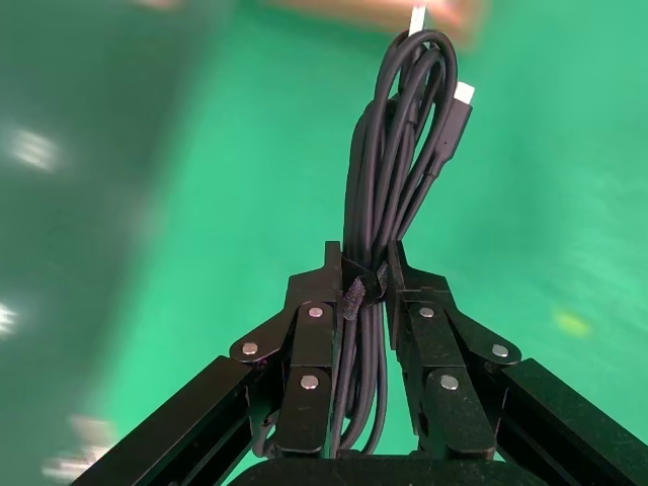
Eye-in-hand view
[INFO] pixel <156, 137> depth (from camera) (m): 0.396
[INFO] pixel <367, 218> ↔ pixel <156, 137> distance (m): 0.304
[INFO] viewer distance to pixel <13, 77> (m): 0.461
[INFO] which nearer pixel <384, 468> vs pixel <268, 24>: pixel <384, 468>
